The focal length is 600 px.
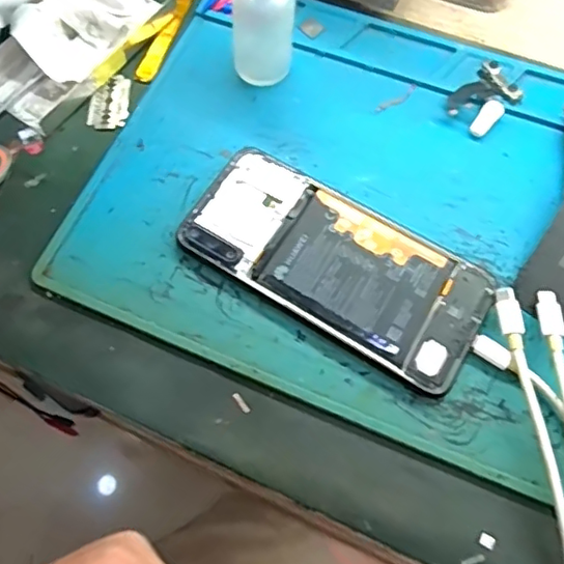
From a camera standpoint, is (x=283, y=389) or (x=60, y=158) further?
(x=60, y=158)

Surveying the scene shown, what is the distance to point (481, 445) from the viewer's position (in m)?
0.296

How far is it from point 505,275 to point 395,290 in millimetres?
62

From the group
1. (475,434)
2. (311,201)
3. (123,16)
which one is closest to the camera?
(475,434)

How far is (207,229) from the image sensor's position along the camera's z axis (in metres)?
0.320

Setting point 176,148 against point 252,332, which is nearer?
point 252,332

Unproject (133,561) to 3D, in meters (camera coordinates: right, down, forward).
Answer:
(-0.054, 0.100, 0.226)

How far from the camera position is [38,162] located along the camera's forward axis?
13.50 inches

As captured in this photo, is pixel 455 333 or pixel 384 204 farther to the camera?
pixel 384 204

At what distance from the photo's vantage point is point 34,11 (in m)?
0.355

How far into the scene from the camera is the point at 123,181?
33.8 cm

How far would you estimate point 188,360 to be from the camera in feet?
1.002

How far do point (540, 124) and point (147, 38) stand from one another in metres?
0.249

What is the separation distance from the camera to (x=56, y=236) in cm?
32.2

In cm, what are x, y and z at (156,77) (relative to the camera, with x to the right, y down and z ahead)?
(-7.9, -12.9, 36.5)

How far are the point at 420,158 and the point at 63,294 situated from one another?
215 millimetres

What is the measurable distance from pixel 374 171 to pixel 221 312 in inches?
4.80

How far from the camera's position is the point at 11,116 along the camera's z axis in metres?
0.352

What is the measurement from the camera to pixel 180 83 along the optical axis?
36.5 cm

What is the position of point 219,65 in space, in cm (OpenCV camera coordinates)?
(-4.0, -13.8, 37.1)

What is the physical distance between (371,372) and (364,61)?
0.196m

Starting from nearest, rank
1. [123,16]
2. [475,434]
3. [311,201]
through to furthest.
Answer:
1. [475,434]
2. [311,201]
3. [123,16]

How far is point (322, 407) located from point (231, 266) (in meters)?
0.083
